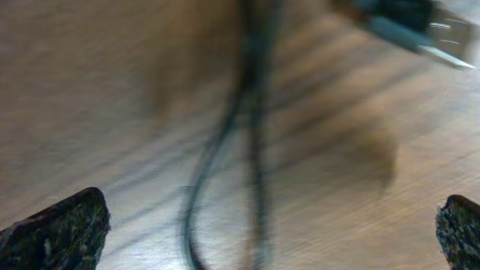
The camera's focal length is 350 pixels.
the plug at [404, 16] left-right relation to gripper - Right
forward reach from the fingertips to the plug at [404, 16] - 2.3 centimetres
